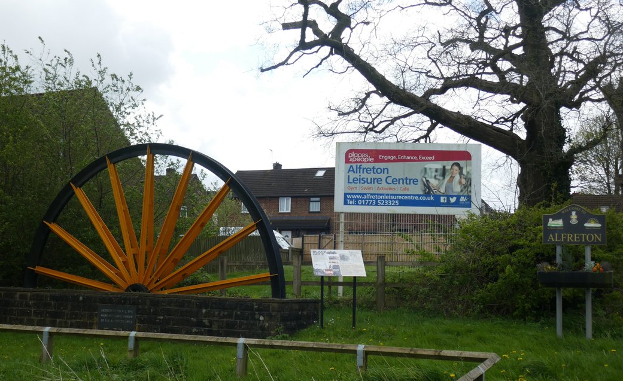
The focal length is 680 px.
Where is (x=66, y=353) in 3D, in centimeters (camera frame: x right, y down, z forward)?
(-373, 249, 1030)

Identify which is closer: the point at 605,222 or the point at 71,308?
the point at 605,222

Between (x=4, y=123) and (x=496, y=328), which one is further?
(x=4, y=123)

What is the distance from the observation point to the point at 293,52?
18.7 m

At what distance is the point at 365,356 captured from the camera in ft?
24.8

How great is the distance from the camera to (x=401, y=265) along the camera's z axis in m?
15.4

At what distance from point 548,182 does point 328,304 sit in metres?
6.46

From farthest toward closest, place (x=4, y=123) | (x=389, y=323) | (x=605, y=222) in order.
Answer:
(x=4, y=123), (x=389, y=323), (x=605, y=222)

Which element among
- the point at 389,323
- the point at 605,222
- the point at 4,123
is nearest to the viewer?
the point at 605,222

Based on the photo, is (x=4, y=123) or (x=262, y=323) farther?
(x=4, y=123)

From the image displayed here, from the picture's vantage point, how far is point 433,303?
13726 mm

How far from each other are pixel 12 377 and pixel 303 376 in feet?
11.4

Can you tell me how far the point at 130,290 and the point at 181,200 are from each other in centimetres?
212

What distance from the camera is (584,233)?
10.4 m

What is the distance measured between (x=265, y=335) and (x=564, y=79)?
9312 mm

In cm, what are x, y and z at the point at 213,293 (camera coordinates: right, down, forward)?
(-247, 262, 1715)

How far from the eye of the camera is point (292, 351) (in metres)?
9.77

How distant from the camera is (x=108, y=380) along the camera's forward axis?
7535 millimetres

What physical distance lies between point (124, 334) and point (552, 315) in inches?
308

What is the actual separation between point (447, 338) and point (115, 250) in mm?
7386

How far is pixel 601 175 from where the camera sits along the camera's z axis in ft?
125

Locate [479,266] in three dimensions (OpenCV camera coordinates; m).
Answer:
(3.31, 1.50, 13.40)

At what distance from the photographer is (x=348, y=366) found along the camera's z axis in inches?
331
